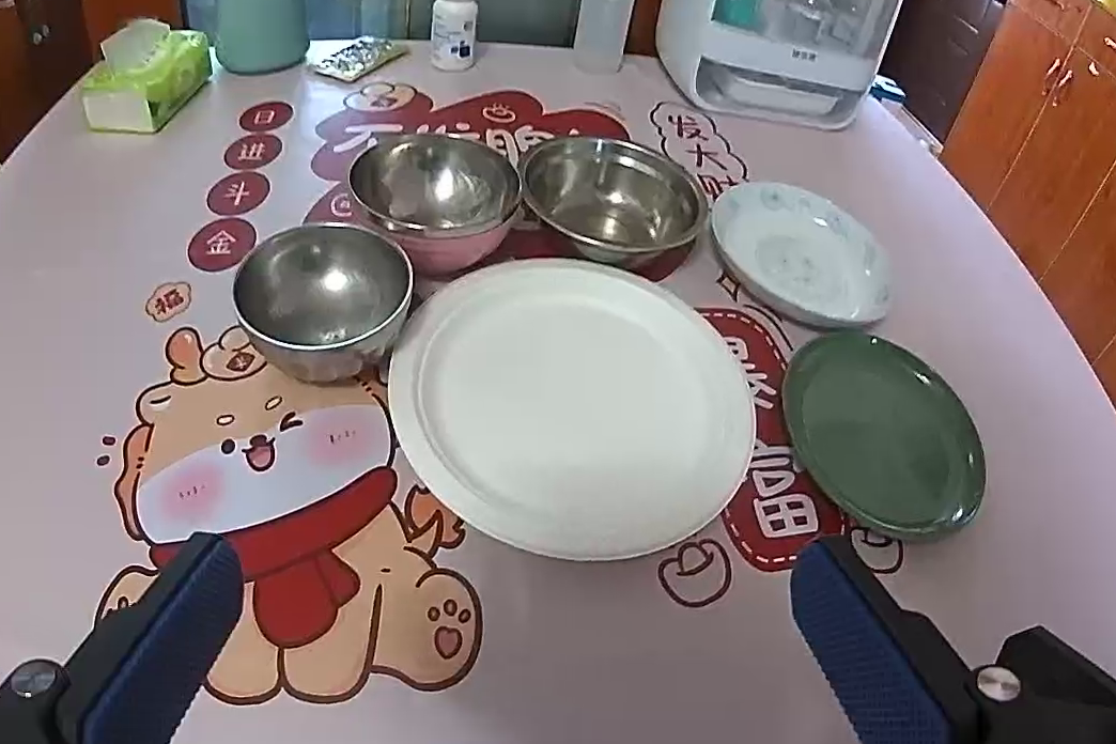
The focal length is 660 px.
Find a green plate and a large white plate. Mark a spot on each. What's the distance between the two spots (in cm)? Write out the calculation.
Green plate: at (884, 434), depth ≈ 41.4 cm
Large white plate: at (574, 405), depth ≈ 41.3 cm
Offset in the image plane ≈ 22.8 cm
Depth offset = 41.4 − 41.3 = 0.1 cm
Distance = √(offset in the image plane² + depth offset²) = √(22.8² + 0.1²) = 22.8 cm
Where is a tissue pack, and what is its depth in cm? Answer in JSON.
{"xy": [149, 90], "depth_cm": 54.6}
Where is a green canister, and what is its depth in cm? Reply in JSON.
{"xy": [261, 10], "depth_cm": 61.5}
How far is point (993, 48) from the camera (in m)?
1.659
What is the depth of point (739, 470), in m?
0.371
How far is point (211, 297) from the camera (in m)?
0.440
